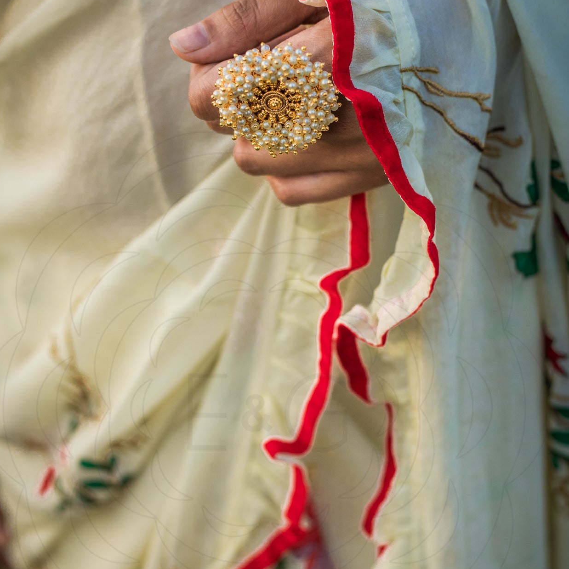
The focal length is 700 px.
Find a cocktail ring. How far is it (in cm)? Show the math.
Position in the image: (275, 98)
Edge pixels: (215, 85), (335, 110)
Size in pixels = √((335 − 215)² + (110 − 85)²) = 123 px
Real size ≈ 4.8 cm
Depth = focal length × real size / size in pixels = 700 × 4.8 / 123 = 27.3 cm
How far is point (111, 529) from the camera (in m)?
0.411
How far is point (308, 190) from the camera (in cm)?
31.5
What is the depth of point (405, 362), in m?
0.345
